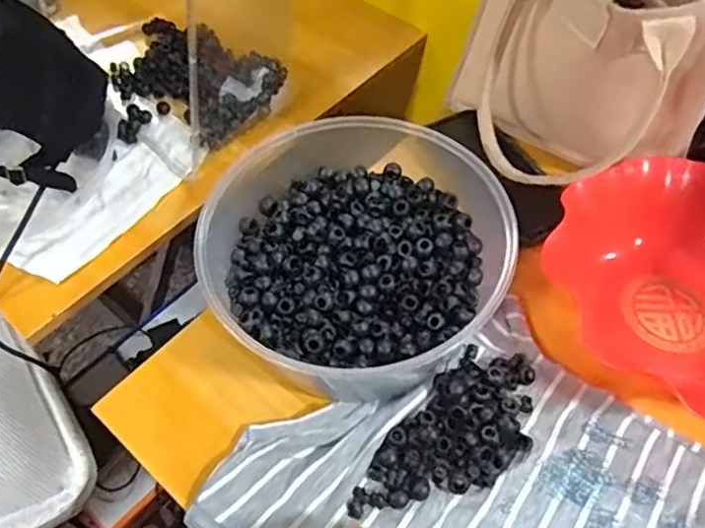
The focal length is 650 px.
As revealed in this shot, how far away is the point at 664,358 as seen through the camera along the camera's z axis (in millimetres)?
528

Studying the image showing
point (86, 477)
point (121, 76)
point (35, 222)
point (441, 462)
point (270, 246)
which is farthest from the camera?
point (121, 76)

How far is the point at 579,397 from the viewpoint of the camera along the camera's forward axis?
0.499 m

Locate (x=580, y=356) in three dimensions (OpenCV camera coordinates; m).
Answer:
(0.182, 0.074, 0.529)

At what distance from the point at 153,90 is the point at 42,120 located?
0.650 ft

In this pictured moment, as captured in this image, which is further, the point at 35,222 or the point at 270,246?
the point at 35,222

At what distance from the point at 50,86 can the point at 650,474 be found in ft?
1.924

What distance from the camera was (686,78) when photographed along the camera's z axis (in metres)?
0.507

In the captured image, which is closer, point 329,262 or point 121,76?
point 329,262

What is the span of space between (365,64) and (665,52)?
411 millimetres

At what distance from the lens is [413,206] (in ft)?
1.746

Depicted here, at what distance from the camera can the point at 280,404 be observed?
20.29 inches

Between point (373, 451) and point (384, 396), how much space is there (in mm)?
44

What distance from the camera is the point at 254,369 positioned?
52.3 centimetres

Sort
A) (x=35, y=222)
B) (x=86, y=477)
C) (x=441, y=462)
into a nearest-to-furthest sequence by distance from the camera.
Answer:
(x=441, y=462)
(x=35, y=222)
(x=86, y=477)

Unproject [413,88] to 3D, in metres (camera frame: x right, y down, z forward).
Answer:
(0.083, -0.242, 0.894)

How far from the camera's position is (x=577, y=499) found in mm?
458

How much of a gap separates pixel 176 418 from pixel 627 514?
0.332m

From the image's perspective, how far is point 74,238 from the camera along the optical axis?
63.9cm

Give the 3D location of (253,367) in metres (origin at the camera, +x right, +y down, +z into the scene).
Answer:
(-0.081, 0.085, 0.524)

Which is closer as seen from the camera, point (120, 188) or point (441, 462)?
point (441, 462)

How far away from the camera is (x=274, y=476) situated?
1.501 ft

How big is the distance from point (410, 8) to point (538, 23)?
362 mm
